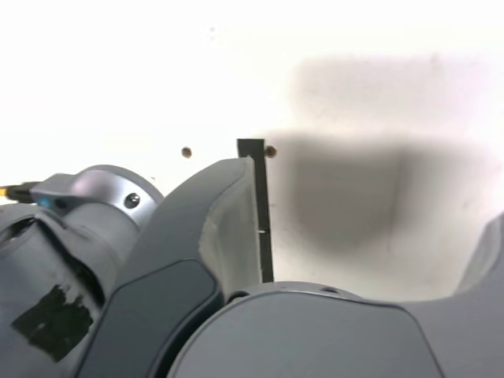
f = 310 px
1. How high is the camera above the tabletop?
About 0.202 m
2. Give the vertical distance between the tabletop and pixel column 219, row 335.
About 0.170 m
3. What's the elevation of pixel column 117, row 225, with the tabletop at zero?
About 0.038 m
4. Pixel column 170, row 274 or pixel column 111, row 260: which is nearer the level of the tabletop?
Pixel column 111, row 260
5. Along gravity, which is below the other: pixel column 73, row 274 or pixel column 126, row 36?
Pixel column 126, row 36
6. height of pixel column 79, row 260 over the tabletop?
About 0.083 m
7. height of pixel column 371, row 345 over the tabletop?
About 0.168 m
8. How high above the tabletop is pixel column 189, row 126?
About 0.000 m
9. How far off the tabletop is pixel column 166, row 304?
About 0.163 m
